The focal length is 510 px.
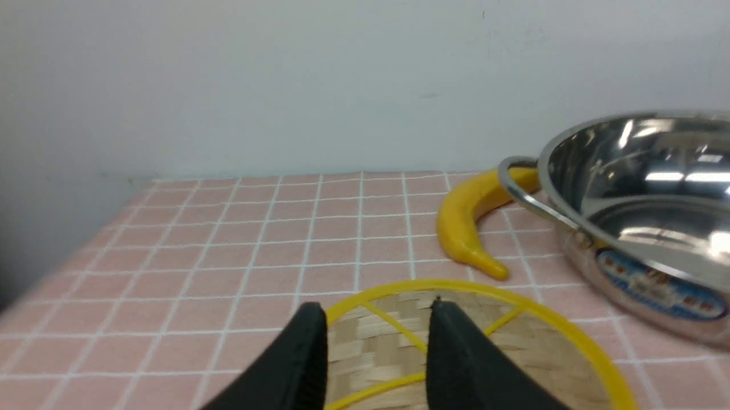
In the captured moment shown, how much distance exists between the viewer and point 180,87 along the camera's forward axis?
1.692ft

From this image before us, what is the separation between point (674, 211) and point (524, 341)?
0.748 ft

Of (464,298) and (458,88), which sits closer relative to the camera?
(464,298)

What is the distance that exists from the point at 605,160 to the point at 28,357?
462 millimetres

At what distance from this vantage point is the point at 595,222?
1.478 ft

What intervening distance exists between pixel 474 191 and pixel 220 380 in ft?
0.89

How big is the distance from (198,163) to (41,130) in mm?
162

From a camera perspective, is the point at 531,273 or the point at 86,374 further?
the point at 531,273

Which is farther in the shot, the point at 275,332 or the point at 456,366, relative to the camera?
the point at 275,332

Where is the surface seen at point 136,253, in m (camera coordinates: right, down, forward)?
(-0.178, 0.032, 0.396)

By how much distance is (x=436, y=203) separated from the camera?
1.570 feet

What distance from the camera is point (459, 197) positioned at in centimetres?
45.5

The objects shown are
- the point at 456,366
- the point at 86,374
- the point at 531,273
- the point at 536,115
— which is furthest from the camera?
the point at 536,115

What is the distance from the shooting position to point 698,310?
0.985 feet

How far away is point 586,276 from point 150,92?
43.5 centimetres

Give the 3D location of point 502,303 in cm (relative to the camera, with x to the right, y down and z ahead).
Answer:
(9.3, 6.5, 36.0)

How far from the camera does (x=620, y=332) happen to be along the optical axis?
0.35 metres

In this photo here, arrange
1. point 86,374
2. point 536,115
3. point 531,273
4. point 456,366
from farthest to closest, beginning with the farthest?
point 536,115
point 531,273
point 86,374
point 456,366

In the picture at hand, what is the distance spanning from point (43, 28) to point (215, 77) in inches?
6.29

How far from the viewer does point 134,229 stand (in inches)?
16.66

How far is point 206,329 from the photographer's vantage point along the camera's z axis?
33.3 centimetres

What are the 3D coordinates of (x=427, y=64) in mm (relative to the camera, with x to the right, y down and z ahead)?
(58, -145, 505)

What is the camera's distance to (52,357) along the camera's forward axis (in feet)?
1.01
